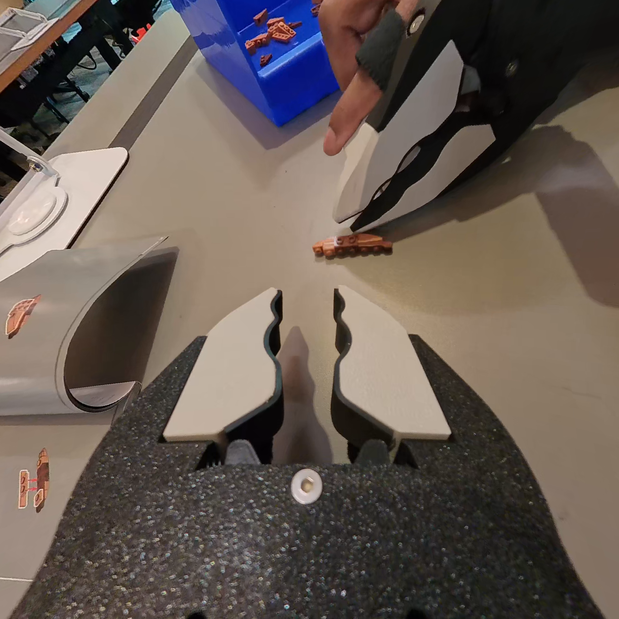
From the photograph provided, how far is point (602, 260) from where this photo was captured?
0.140 meters

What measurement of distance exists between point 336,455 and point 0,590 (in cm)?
20.2

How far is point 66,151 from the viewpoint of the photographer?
0.379m

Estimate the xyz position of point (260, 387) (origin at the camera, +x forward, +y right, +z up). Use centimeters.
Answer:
(7.5, -1.4, -2.2)

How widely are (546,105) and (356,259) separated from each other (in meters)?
0.128

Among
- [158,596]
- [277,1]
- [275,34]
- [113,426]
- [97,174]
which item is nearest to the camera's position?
[158,596]

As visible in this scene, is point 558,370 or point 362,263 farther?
point 362,263

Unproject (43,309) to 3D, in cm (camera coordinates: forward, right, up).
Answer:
(16.2, -16.6, 0.0)

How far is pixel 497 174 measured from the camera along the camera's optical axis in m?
0.178

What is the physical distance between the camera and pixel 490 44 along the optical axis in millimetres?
112

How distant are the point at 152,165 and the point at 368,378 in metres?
0.353

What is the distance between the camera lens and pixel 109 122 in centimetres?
38.1

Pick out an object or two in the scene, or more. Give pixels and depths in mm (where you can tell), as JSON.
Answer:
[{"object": "clear fitting", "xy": [34, 214]}, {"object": "grey desk", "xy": [217, 201], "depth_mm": 244}]

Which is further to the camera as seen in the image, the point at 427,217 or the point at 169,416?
the point at 427,217

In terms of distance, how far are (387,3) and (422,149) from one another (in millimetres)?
70

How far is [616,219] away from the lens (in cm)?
14.6

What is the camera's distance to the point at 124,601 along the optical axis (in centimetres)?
3.7

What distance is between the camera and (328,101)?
0.863ft
